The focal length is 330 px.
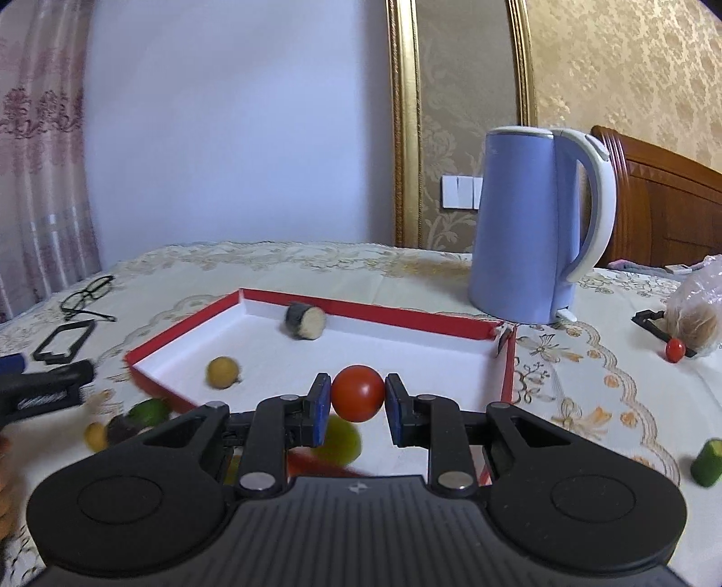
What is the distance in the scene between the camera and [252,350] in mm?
341

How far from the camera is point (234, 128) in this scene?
3.043ft

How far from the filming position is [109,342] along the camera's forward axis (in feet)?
1.17

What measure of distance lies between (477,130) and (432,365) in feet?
2.52

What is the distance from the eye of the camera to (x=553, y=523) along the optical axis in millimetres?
40

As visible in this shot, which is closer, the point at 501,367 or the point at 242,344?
the point at 501,367

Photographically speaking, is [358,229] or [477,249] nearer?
[477,249]

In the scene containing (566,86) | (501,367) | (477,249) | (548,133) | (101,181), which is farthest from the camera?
(101,181)

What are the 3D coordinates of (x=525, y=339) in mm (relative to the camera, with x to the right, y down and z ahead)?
(189, 42, 341)

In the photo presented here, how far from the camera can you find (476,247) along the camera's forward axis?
1.378ft

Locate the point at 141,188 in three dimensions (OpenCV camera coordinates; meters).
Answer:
(-0.792, -0.417, 1.016)

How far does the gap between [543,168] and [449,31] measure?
722 mm

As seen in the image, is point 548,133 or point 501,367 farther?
point 548,133

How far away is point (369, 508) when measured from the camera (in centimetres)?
5.0

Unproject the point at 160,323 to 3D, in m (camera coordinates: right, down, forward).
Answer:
(-0.265, 0.029, 0.405)

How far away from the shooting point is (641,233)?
0.76m

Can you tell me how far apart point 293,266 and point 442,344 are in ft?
1.14

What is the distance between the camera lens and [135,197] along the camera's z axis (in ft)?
3.38

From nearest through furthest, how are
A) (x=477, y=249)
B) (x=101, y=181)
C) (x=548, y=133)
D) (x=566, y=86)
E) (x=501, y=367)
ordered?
(x=501, y=367) → (x=548, y=133) → (x=477, y=249) → (x=566, y=86) → (x=101, y=181)

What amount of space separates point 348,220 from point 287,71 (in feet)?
1.71

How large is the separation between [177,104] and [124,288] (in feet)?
2.48

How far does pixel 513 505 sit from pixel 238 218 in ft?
3.67

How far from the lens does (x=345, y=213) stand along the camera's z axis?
3.325 feet
